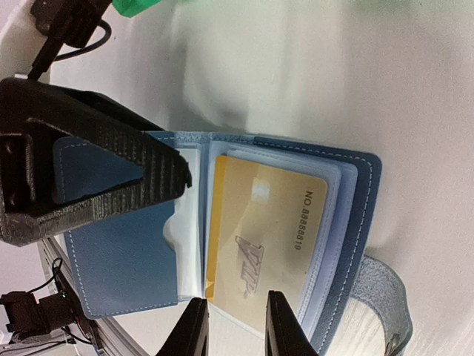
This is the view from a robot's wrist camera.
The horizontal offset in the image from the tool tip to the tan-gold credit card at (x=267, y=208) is 16mm right.
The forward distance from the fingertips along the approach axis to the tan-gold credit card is 29mm.
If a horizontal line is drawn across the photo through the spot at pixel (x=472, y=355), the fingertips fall above it.
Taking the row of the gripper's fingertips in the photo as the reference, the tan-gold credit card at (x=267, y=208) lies above it.
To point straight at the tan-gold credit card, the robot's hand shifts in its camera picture up.
